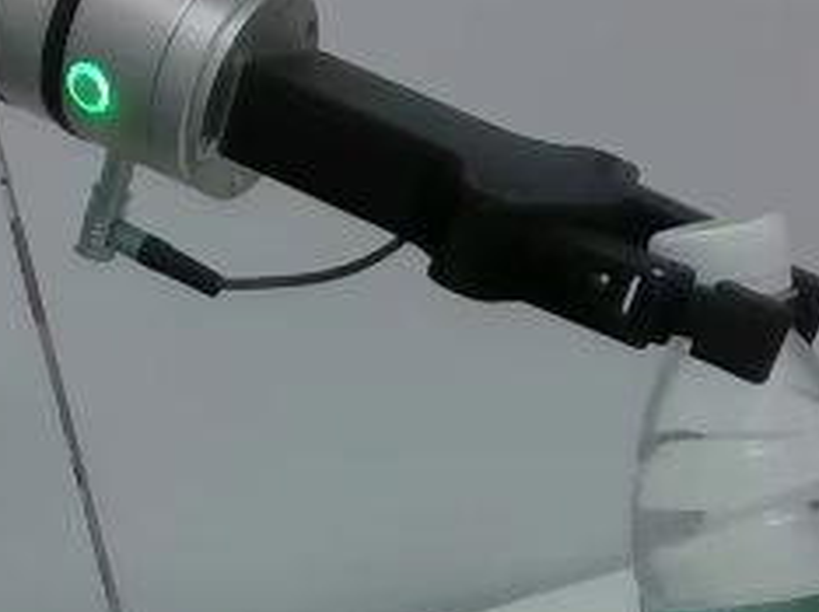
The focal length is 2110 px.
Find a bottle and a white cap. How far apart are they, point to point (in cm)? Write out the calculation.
Bottle: at (764, 550), depth ≈ 49.1 cm
White cap: at (750, 253), depth ≈ 47.8 cm
Gap in the image plane ≈ 6.7 cm
Depth gap = 49.1 - 47.8 = 1.3 cm
Distance = √(gap in the image plane² + depth gap²) = √(6.7² + 1.3²) = 6.8 cm
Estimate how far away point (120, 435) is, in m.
0.88
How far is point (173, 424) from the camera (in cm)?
88.7
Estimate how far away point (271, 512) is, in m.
0.91
